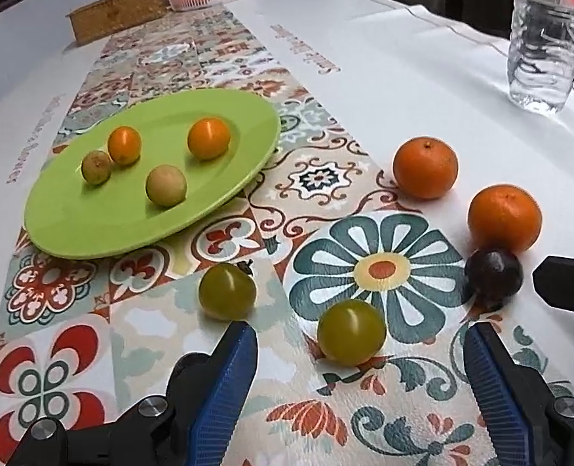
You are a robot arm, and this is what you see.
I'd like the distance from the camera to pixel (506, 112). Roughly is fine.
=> 12 in
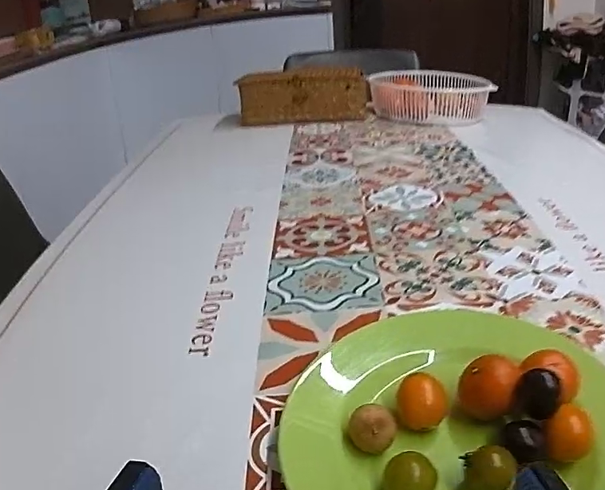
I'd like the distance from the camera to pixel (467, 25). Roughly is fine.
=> 83 in
